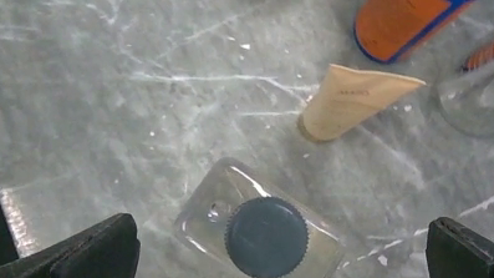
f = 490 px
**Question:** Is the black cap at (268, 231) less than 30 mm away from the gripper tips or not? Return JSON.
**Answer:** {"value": false}

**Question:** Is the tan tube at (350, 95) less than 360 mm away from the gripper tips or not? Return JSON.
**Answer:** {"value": true}

